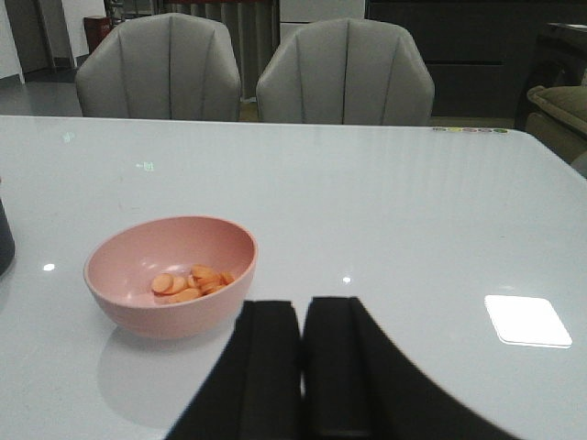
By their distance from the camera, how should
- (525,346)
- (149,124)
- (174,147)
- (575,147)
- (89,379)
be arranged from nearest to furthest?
(89,379), (525,346), (174,147), (149,124), (575,147)

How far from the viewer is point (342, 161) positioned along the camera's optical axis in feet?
2.36

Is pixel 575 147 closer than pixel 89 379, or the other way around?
pixel 89 379

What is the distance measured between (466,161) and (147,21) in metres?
1.08

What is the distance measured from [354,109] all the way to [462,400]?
3.547 ft

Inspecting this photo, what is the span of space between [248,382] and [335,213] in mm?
485

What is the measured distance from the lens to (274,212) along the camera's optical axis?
0.56 meters

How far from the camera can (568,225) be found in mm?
532

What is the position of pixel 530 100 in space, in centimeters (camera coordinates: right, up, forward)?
(82.1, 37.4, 156.1)

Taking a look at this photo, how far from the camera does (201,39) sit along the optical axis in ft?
4.36

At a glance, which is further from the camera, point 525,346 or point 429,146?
point 429,146

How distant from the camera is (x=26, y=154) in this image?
749 millimetres

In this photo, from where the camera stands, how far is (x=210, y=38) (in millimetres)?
1319

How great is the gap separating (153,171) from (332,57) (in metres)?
0.79

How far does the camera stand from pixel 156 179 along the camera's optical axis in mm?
655

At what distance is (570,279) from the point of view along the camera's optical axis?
1.442 feet

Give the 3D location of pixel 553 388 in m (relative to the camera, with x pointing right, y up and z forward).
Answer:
(0.185, -0.126, 0.321)

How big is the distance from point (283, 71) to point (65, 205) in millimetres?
813

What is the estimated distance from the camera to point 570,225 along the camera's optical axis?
1.748 ft

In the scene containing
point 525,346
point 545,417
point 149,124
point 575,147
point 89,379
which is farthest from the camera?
point 575,147

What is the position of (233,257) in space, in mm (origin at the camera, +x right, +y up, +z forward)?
(-53, -44, 417)

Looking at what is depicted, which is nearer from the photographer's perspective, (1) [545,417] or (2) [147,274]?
(1) [545,417]

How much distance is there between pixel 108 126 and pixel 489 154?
70.5 cm
